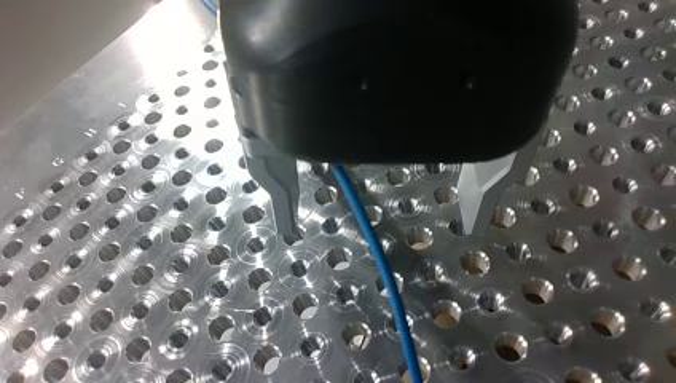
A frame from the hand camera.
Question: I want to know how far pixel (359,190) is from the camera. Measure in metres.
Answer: 0.183

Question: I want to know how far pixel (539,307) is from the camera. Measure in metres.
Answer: 0.146

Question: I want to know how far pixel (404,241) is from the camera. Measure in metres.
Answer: 0.167

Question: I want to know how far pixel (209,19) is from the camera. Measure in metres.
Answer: 0.269

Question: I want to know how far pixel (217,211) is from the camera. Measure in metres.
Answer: 0.190

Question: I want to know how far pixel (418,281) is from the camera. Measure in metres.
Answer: 0.157

